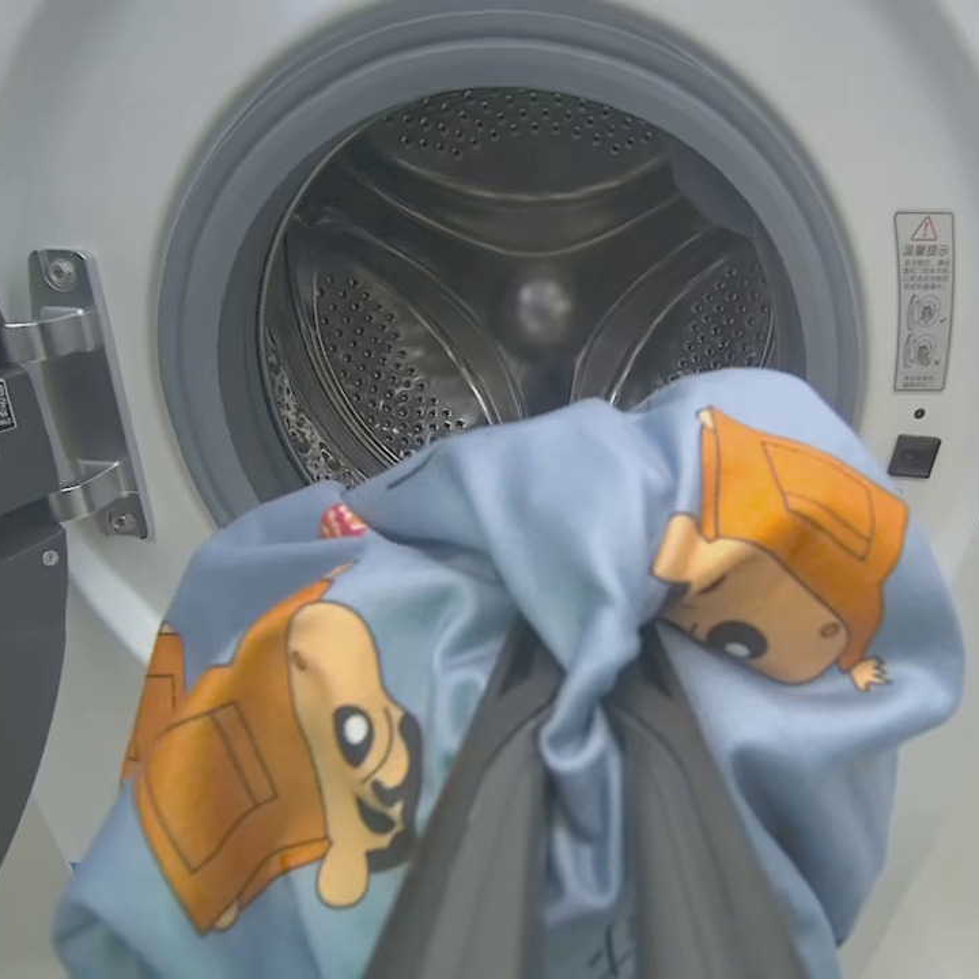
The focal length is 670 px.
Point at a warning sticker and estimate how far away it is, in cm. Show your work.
Position in the image: (925, 226)
Endpoints: (925, 212), (925, 389)
Apparent size = 389 - 212 = 177 px
Real size ≈ 7.4 cm
Distance from the camera = focal length × real size / apparent size = 670 × 7.4 / 177 = 28.0 cm
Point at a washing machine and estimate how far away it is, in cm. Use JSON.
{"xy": [151, 253], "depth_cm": 27.8}
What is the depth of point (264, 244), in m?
0.295
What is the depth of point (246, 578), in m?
0.105
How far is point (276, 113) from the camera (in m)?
0.256
